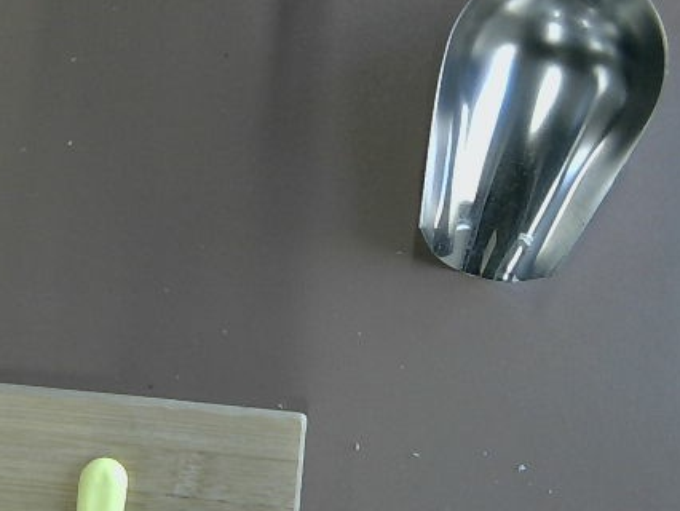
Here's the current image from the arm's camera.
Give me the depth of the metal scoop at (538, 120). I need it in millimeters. Around 338 millimeters
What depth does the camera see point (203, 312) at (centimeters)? Around 36.8 centimeters
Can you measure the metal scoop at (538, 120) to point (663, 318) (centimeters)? Around 11.6 centimeters
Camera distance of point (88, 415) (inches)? Around 13.8 inches
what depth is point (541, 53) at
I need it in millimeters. Around 336 millimeters
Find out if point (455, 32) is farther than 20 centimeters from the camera Yes
